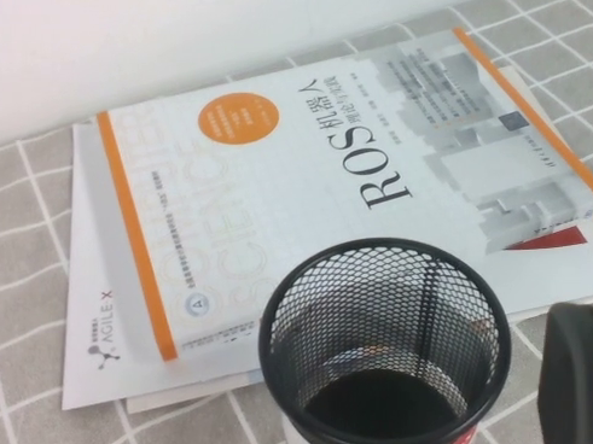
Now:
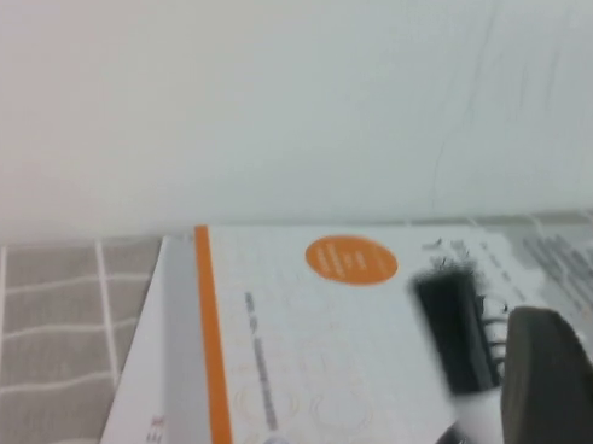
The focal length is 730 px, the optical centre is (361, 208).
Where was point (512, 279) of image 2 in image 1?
[378, 105]
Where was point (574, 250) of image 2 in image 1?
[432, 62]
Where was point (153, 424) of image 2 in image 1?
[104, 296]
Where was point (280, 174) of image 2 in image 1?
[160, 46]
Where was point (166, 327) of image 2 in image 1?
[95, 214]
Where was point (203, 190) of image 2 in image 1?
[94, 77]
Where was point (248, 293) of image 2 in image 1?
[154, 172]
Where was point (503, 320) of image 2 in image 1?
[368, 149]
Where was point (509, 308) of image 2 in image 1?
[374, 136]
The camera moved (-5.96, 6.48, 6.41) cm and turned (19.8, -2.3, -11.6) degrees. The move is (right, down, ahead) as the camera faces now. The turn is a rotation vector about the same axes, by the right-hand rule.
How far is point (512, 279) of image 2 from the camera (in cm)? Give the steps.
In image 1: (378, 105)
Lens distortion: small
Corrected for the turn = (378, 105) rotated by (-19.8, 2.3, 11.6) degrees = (403, 367)
Shift in x = 403 - 512 = -109 px
Pixels from centre = 403 - 361 = 42 px
Depth = (focal length * move right - pixels from centre * move ahead) / shift = (730 * (-5.96) - 42 * 6.41) / (-109) = (-4350.8 - 269.22) / (-109) = -4620.02 / (-109) = 42.4 cm
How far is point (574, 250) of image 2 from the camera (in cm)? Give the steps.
In image 1: (432, 62)
Lens distortion: small
Corrected for the turn = (432, 62) rotated by (-19.8, 2.3, 11.6) degrees = (464, 336)
Shift in x = 464 - 574 = -110 px
Pixels from centre = 464 - 361 = 103 px
Depth = (focal length * move right - pixels from centre * move ahead) / shift = (730 * (-5.96) - 103 * 6.41) / (-110) = (-4350.8 - 660.23) / (-110) = -5011.03 / (-110) = 45.6 cm
